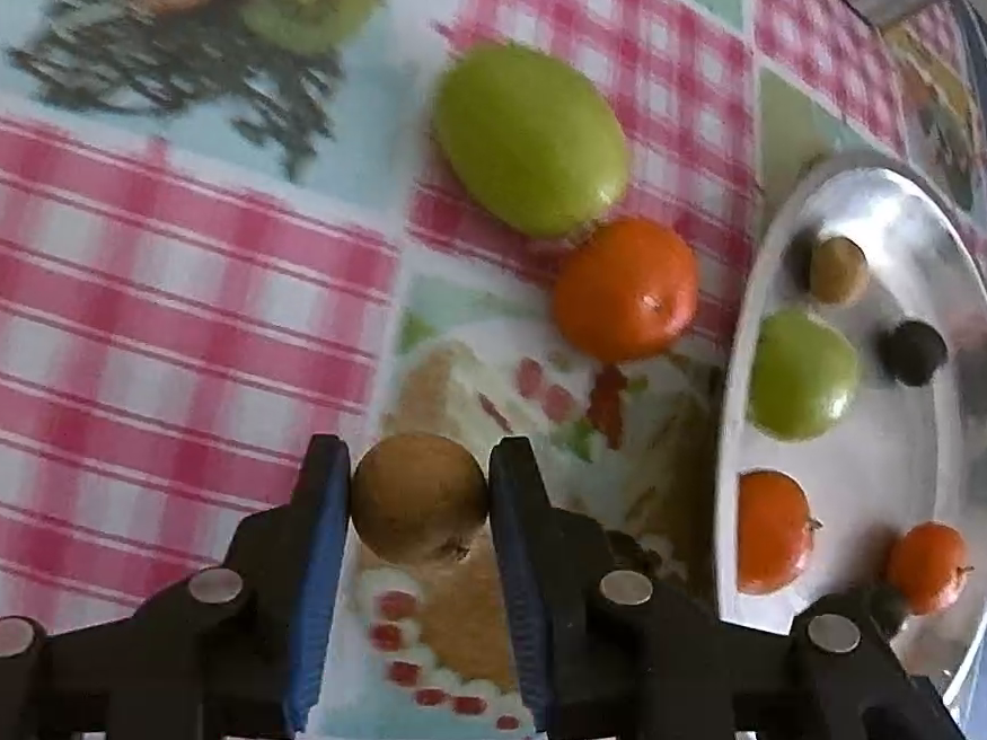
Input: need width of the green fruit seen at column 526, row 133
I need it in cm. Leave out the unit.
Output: 4.9
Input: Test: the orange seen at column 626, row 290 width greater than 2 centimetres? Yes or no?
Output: Yes.
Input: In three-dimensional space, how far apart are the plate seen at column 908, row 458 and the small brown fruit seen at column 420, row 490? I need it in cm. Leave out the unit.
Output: 25.8
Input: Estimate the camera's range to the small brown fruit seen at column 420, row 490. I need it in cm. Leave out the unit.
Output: 11.2
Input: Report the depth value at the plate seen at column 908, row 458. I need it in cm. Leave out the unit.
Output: 24.1
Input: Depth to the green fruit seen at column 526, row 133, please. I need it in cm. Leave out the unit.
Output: 14.8
